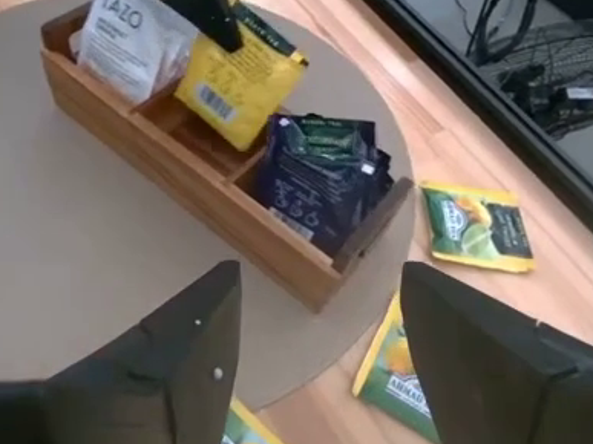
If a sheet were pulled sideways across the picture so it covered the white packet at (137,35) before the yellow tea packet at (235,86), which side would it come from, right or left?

Left.

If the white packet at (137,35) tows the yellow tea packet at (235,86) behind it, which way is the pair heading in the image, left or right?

Left.

